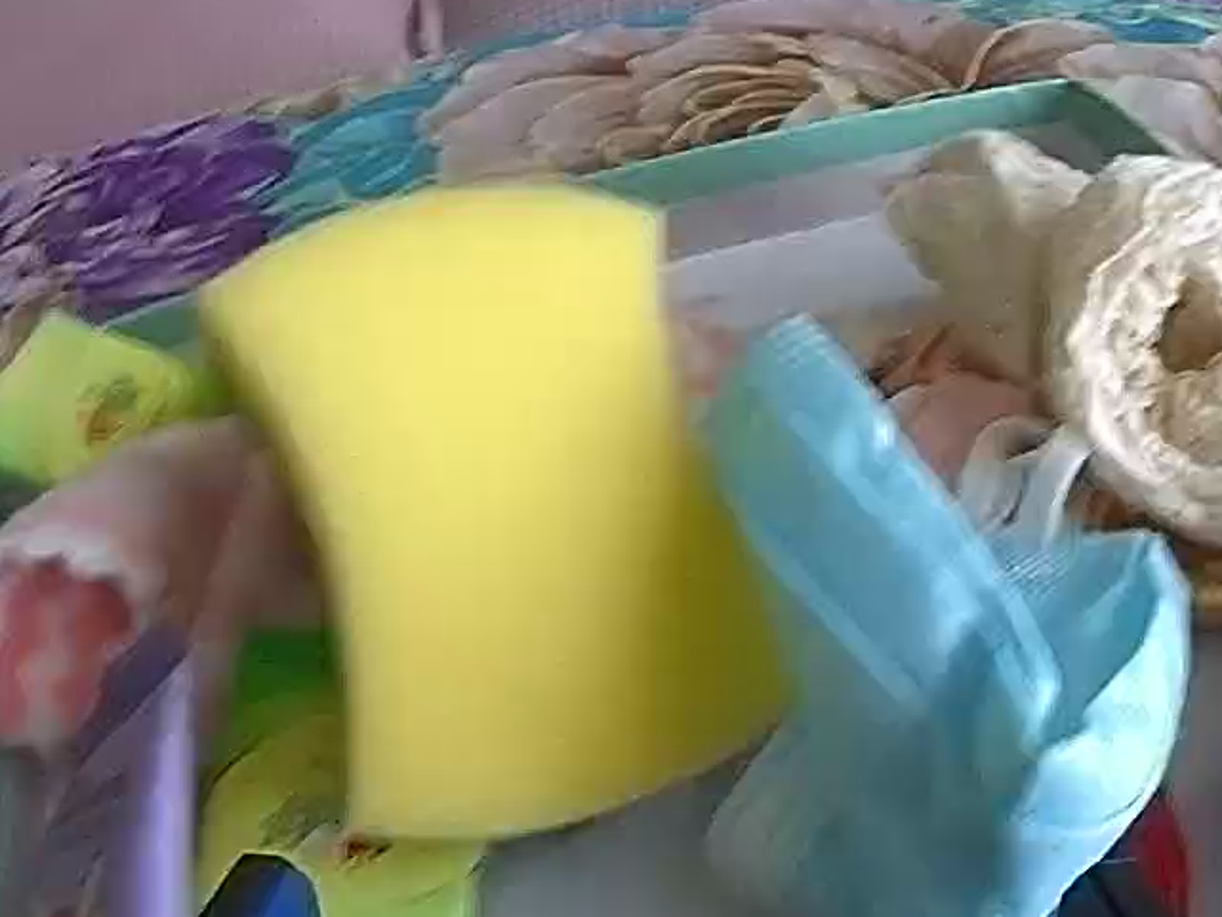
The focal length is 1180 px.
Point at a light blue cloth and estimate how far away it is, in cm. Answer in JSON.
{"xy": [944, 679], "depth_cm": 14.2}
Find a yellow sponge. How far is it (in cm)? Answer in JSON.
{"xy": [496, 527], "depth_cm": 16.6}
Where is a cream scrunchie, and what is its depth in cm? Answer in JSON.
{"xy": [1192, 355], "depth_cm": 20.2}
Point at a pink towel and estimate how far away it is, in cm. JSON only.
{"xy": [48, 622], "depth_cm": 19.6}
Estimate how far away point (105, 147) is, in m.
0.419
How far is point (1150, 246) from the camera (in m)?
0.191
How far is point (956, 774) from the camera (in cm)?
13.4
